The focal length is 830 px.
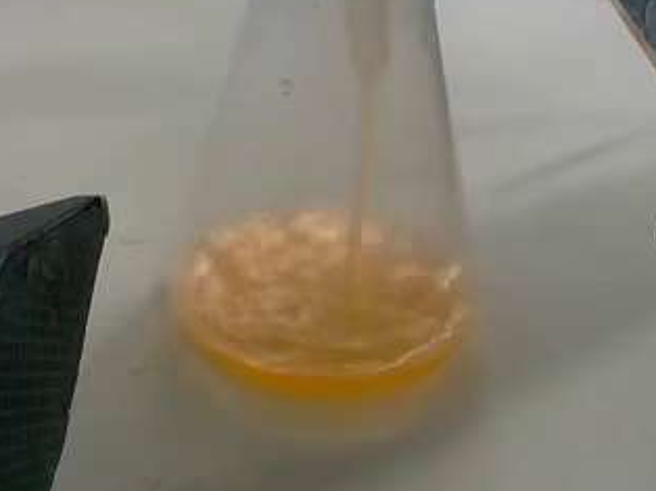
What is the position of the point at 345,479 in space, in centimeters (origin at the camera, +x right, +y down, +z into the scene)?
(0.4, 5.4, 19.6)

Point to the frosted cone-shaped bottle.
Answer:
[329,92]

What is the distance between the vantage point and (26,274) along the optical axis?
7.5cm

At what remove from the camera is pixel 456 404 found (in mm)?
217

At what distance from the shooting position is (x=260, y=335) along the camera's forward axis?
0.218 meters

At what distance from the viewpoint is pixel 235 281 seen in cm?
23.5

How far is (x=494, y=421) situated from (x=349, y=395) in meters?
0.037

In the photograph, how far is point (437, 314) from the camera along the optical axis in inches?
9.18

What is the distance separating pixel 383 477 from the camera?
0.197 meters

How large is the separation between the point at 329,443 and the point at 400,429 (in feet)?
0.061

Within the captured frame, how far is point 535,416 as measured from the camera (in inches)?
8.44

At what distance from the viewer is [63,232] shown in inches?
3.41

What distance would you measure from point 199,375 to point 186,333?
17 mm

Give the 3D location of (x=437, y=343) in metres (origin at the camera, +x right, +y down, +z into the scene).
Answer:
(0.029, 0.026, 0.225)
